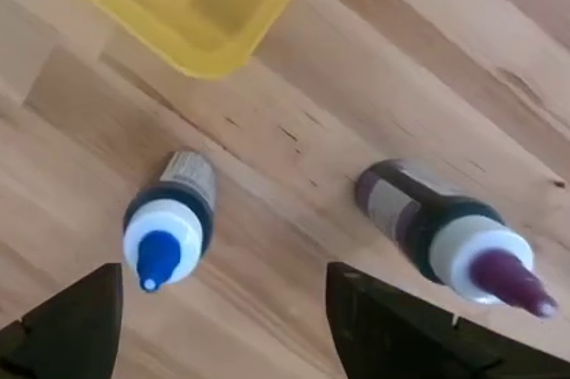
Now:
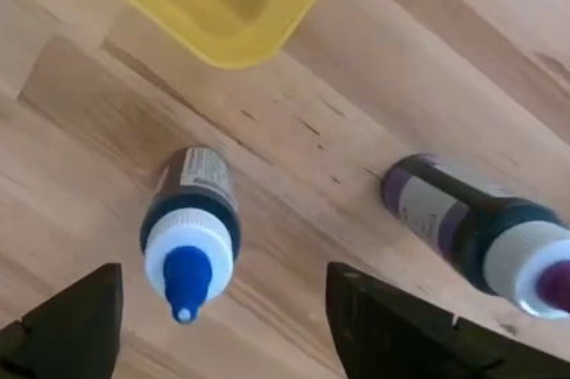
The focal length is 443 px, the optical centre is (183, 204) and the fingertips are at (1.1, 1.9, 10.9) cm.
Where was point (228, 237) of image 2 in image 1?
[199, 226]
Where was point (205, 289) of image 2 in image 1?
[172, 268]
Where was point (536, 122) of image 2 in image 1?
[500, 132]
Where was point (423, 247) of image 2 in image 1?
[389, 245]
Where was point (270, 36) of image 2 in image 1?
[242, 50]
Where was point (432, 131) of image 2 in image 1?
[401, 138]
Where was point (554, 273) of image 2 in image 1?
[483, 260]
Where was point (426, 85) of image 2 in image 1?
[394, 95]
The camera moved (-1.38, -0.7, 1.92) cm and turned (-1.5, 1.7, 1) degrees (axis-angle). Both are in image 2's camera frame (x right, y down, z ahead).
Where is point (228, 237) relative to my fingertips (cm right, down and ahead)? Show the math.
In image 1: (199, 226)
Lens distortion: small
Without the rotation = (199, 226) rotated by (1.5, -1.7, -1) degrees = (186, 214)
Shift in x = 186 - 228 = -42 px
Pixels from centre = 186 - 183 = 3 px
Depth = (focal length × move right - pixels from centre × move ahead) / shift = (443 × (-1.38) - 3 × 1.92) / (-42) = (-611.34 - 5.76) / (-42) = -617.1 / (-42) = 14.7 cm
Right of the camera = (x - centre x) × depth / focal length = (228 - 183) × 14.7 / 443 = 1.5 cm
Down from the camera = (y - centre y) × depth / focal length = (237 - 204) × 14.7 / 443 = 1.1 cm
From the fingertips = (right, down, depth) - fingertips = (1.5, 1.1, 14.7) - (1.1, 1.9, 10.9) = (0.4, -0.8, 3.8) cm
If I closed now, would that point be between the fingertips? no
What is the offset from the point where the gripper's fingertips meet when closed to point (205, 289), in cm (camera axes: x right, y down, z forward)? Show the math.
In image 1: (172, 268)
Lens distortion: small
Without the rotation = (172, 268) rotated by (1.5, -1.7, -1) degrees = (160, 257)
Shift in x = 160 - 205 = -45 px
Pixels from centre = 160 - 183 = -23 px
Depth = (focal length × move right - pixels from centre × move ahead) / shift = (443 × (-1.38) - (-23) × 1.92) / (-45) = (-611.34 - (-44.16)) / (-45) = -567.18 / (-45) = 12.6 cm
Right of the camera = (x - centre x) × depth / focal length = (205 - 183) × 12.6 / 443 = 0.6 cm
Down from the camera = (y - centre y) × depth / focal length = (289 - 204) × 12.6 / 443 = 2.4 cm
From the fingertips = (right, down, depth) - fingertips = (0.6, 2.4, 12.6) - (1.1, 1.9, 10.9) = (-0.5, 0.5, 1.7) cm
If I closed now, would that point be between the fingertips? maybe
